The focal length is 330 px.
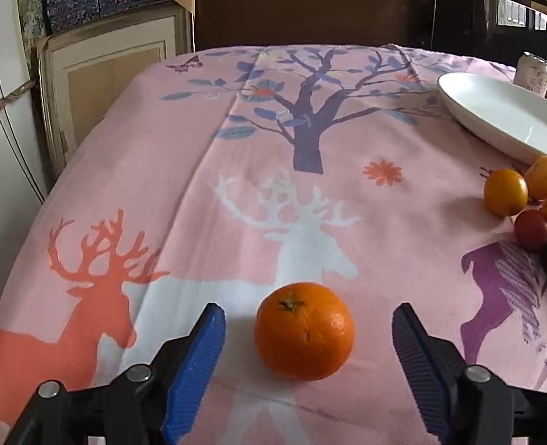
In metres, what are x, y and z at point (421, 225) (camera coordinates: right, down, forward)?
(0.103, 0.002, 0.211)

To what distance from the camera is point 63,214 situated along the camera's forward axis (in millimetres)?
221

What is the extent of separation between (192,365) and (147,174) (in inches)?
8.14

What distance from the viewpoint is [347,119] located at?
0.325 meters

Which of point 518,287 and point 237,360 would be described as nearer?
point 237,360

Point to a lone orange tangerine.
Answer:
(304, 339)

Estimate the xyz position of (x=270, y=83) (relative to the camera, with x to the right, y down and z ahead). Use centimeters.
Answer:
(-0.7, -18.4, 40.6)

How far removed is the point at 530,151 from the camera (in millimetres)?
232

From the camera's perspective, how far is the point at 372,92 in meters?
0.397

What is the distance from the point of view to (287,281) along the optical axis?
7.11 inches

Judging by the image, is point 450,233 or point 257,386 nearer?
point 257,386

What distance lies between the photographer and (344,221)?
21.7 centimetres

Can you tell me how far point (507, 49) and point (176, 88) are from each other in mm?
1285

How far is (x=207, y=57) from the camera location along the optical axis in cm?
51.6

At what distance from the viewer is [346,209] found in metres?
0.226

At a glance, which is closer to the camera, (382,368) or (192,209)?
(382,368)

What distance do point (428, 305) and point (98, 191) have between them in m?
0.254

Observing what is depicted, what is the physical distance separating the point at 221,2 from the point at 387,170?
40.87 inches
